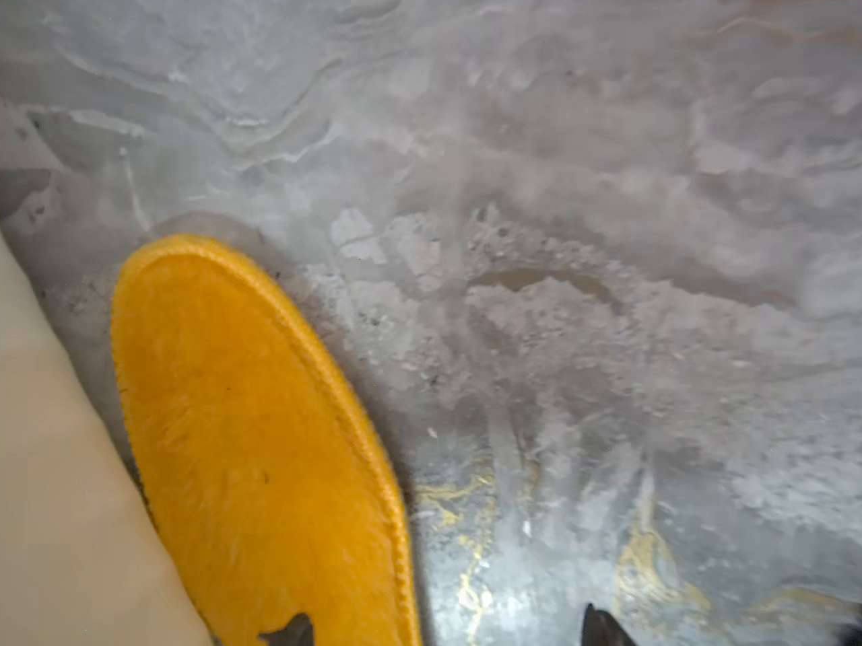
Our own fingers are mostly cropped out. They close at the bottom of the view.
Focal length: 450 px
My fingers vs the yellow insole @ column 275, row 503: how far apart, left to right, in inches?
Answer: 2.1 left
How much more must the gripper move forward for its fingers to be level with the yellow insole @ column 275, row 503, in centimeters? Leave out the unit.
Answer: 4.1
